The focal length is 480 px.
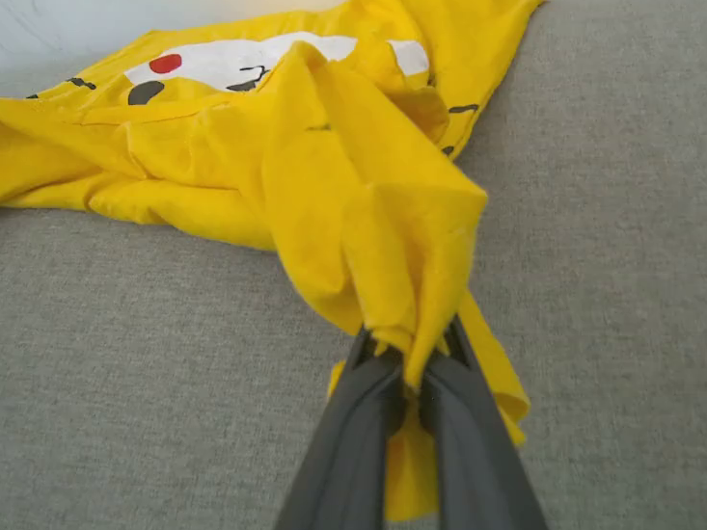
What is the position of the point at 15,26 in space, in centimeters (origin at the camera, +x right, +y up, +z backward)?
(-38.1, 27.0, -55.5)

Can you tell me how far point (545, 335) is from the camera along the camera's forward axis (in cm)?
16.7

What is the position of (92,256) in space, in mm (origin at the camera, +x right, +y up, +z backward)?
(-125, 4, -244)

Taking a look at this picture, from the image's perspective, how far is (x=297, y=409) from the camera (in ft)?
0.583

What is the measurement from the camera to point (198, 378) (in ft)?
0.636

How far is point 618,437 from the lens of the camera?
0.146m

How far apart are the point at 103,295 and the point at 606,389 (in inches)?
8.31

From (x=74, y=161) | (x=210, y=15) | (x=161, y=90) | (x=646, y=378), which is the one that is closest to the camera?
(x=646, y=378)

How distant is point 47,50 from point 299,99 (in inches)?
23.39

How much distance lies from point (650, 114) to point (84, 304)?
0.277 metres

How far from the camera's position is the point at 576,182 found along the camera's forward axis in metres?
0.196

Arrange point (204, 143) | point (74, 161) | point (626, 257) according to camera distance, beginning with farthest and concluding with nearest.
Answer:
1. point (74, 161)
2. point (204, 143)
3. point (626, 257)

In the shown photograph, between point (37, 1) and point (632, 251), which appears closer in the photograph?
point (632, 251)

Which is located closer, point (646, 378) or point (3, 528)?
point (646, 378)

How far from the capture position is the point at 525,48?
25.8 centimetres

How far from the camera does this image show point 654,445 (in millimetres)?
142

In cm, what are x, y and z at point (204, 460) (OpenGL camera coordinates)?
(-5.1, -6.8, -17.8)

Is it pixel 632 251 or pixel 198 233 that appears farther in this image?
pixel 198 233

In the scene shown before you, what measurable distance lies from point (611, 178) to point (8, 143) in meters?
0.289

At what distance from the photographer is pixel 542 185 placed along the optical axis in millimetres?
200

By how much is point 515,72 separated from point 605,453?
19.5 centimetres

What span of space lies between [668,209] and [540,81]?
0.101m

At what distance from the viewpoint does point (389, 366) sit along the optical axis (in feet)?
0.263
